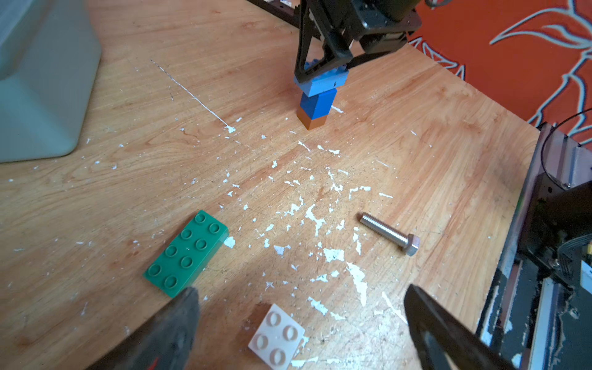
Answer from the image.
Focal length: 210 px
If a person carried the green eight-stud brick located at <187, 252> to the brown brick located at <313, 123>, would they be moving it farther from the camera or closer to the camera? farther
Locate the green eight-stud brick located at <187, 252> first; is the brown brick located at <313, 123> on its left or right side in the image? right
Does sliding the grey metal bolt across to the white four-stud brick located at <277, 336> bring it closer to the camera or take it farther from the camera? closer
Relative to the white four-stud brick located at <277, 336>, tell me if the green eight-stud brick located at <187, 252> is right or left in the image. left
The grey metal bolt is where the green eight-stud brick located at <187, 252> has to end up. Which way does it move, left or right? right
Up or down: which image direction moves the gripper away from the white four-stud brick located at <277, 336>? up
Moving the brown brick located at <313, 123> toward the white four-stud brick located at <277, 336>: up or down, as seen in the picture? down
